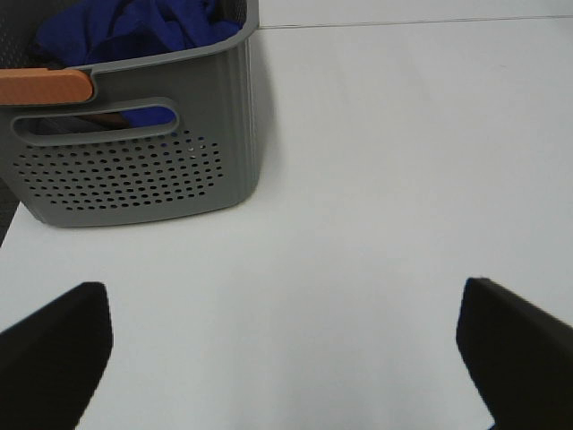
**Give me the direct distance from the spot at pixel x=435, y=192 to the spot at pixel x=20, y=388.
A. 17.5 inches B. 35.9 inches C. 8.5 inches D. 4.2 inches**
A. 17.5 inches

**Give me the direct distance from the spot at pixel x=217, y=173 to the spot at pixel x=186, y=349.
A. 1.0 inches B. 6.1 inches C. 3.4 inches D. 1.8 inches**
B. 6.1 inches

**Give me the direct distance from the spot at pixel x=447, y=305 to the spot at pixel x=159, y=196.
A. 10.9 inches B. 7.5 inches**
A. 10.9 inches

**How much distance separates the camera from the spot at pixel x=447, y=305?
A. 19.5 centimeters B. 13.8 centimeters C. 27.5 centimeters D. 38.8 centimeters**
D. 38.8 centimeters

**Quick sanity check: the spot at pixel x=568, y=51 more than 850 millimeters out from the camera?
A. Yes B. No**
B. No

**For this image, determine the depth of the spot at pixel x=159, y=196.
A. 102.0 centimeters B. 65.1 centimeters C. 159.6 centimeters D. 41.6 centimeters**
D. 41.6 centimeters

